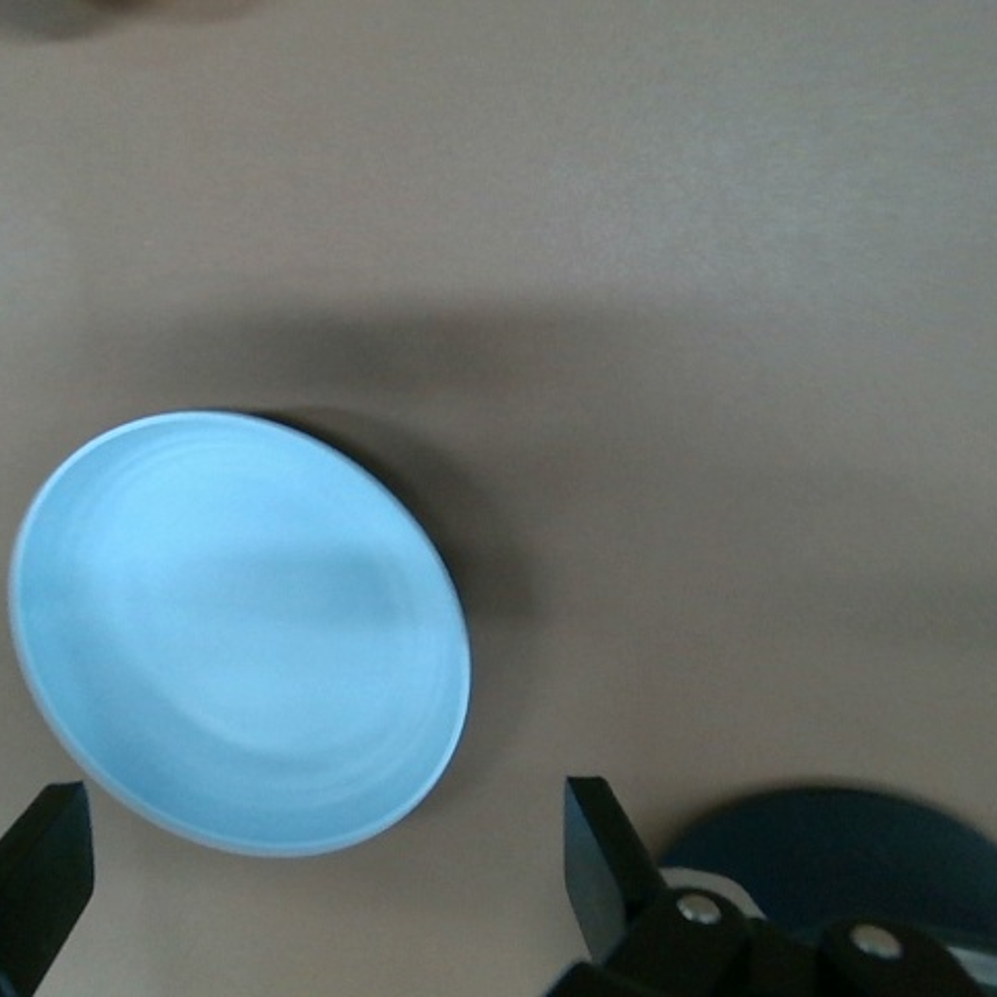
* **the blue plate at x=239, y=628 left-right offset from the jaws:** 49 mm left.
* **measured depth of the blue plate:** 350 mm.
